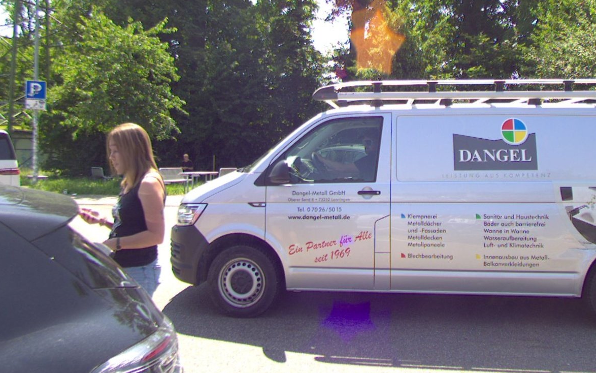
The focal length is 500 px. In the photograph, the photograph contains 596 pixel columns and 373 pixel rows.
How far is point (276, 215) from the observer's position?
4.58 meters

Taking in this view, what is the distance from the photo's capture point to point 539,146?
4229 millimetres

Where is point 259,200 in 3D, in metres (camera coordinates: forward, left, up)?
(4.53, 0.34, -0.12)

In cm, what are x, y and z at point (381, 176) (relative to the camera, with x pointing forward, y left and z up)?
(444, -74, 9)

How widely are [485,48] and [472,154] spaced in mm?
22320

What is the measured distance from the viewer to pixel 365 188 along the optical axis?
4406mm

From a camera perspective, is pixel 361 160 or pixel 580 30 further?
pixel 580 30

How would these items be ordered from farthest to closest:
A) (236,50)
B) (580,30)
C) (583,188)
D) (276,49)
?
(236,50), (276,49), (580,30), (583,188)

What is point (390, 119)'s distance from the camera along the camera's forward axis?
442cm

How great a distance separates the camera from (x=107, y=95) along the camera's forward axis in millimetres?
18645

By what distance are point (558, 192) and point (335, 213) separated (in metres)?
1.93

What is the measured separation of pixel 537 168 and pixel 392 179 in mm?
1256

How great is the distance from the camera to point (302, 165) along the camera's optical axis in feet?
15.2

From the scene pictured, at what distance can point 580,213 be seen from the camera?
4.16 metres

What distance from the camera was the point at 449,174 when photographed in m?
4.37

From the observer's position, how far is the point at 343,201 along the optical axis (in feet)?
14.7

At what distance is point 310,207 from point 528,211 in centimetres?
189

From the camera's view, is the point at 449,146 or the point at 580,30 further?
the point at 580,30

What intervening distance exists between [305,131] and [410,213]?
3.88 feet

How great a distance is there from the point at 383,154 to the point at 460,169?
69cm

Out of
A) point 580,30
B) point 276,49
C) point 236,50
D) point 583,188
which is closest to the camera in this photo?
point 583,188

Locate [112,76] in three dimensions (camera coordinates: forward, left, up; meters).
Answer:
(17.96, 6.43, 3.69)

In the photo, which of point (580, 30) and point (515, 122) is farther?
point (580, 30)
